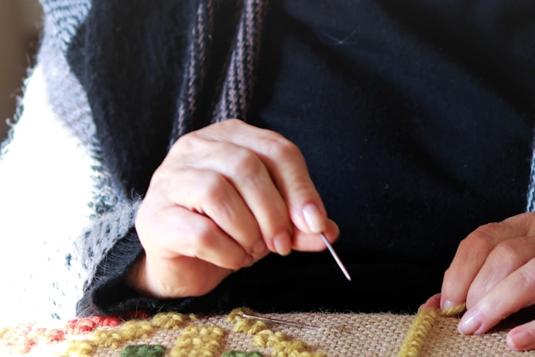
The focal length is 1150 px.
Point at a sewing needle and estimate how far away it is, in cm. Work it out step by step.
Location: (277, 320)
Edges: (241, 314), (317, 327)
Apparent size = √((317 − 241)² + (327 − 314)²) = 77 px
True size ≈ 4.4 cm
Distance from the camera = focal length × true size / apparent size = 1150 × 4.4 / 77 = 65.7 cm
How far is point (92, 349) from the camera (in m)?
0.63
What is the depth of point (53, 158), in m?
0.78
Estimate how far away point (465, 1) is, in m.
0.77
